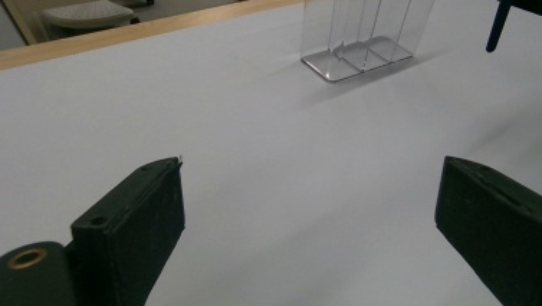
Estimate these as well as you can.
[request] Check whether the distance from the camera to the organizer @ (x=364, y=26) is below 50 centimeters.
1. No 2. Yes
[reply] 2. Yes
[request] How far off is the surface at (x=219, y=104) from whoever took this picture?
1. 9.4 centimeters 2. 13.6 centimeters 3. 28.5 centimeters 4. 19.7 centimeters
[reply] 3. 28.5 centimeters
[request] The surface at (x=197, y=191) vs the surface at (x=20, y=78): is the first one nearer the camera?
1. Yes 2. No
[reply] 1. Yes
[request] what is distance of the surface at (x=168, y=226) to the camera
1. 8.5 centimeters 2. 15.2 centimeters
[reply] 1. 8.5 centimeters
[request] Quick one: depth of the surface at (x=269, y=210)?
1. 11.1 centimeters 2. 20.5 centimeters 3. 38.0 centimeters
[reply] 2. 20.5 centimeters
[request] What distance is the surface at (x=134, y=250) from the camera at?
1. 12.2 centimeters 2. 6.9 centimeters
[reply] 2. 6.9 centimeters
